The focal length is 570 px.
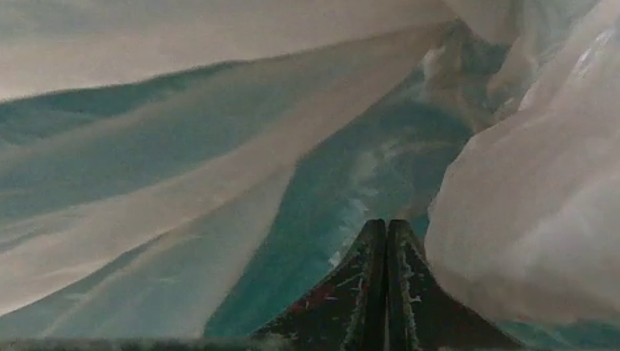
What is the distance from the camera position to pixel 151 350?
0.035 meters

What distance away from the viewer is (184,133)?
0.633 feet

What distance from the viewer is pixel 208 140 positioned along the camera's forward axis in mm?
191

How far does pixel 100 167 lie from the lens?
20.3cm

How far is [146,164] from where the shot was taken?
19.8 cm

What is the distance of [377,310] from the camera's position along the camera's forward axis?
0.319 feet

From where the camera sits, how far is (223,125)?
0.621 ft

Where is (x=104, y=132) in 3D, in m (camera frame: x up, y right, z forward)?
(0.015, -0.066, 0.199)

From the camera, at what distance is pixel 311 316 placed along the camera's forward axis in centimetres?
8.6

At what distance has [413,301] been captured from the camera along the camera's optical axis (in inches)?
3.55
